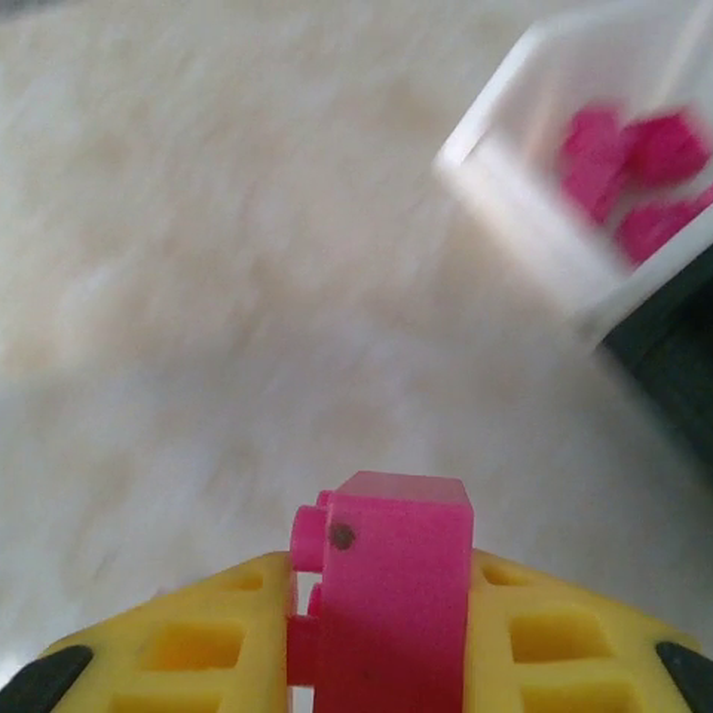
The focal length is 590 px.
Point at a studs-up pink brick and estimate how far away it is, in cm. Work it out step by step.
Position in the image: (379, 642)
Opposite edges: (313, 591), (467, 597)
Apparent size = sqrt((467 - 313)^2 + (597 - 591)^2) = 154 px
Physical size: about 1.9 cm
Depth = focal length * physical size / apparent size = 590 * 1.9 / 154 = 7.3 cm
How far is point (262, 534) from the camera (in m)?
0.233
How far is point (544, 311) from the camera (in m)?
0.276
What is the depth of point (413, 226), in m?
0.302
